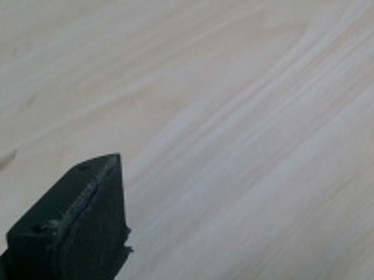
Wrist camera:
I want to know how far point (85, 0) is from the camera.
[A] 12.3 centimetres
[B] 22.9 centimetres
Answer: B
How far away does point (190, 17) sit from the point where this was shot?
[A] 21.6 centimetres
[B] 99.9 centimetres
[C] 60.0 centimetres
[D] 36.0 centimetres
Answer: A
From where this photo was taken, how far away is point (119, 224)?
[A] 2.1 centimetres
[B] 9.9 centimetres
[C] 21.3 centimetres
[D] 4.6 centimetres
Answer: B
